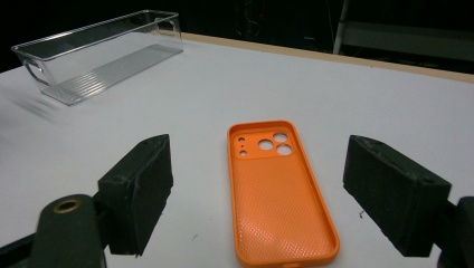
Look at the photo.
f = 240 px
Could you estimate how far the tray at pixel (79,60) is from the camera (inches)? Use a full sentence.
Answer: From the viewpoint of this photo, the tray at pixel (79,60) is 13.5 in away.
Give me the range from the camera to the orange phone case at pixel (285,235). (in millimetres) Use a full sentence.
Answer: The distance from the camera to the orange phone case at pixel (285,235) is 186 mm.
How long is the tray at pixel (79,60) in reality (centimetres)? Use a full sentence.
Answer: From one end to the other, the tray at pixel (79,60) is roughly 25.4 cm.
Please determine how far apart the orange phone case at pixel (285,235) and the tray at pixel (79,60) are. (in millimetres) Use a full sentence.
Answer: The 3D distance between the orange phone case at pixel (285,235) and the tray at pixel (79,60) comes to 354 mm.
